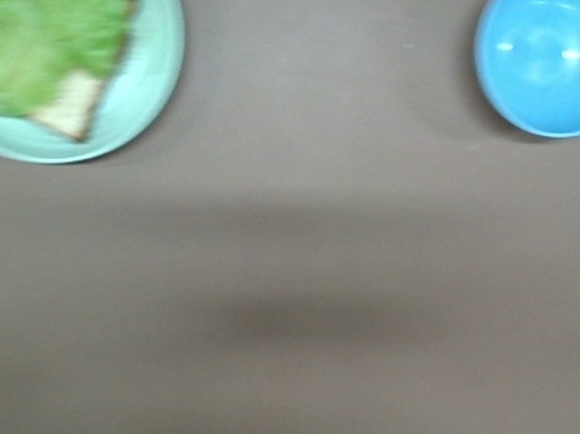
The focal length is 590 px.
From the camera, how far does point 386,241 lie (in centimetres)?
50.5

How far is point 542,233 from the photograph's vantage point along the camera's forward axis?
50.3cm

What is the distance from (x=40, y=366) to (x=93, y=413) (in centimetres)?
6.1

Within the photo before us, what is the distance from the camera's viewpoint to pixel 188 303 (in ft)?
1.681

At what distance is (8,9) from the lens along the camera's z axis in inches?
17.48

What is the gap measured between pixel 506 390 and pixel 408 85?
11.64 inches

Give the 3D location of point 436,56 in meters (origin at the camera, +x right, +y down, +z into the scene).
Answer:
(0.122, -0.133, 0.481)

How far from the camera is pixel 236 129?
491 mm

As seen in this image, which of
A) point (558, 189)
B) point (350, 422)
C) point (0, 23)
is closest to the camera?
point (0, 23)

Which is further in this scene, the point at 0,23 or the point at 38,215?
the point at 38,215

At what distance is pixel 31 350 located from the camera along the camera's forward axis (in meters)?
0.520

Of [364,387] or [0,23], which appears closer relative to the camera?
[0,23]

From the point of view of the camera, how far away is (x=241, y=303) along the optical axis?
1.681 feet

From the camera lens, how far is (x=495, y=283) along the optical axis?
0.510 metres

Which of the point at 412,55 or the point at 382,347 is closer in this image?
the point at 412,55

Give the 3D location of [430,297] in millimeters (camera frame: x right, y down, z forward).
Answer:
(126, 72, 512)

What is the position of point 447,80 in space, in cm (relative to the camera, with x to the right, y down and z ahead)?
(13.2, -11.4, 48.4)

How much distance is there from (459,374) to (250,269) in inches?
8.45

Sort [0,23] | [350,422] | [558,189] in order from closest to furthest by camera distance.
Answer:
[0,23]
[558,189]
[350,422]

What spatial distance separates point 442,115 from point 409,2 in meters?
0.096

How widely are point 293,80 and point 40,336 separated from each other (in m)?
0.303

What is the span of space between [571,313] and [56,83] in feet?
1.563

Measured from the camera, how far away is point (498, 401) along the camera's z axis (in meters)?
0.529
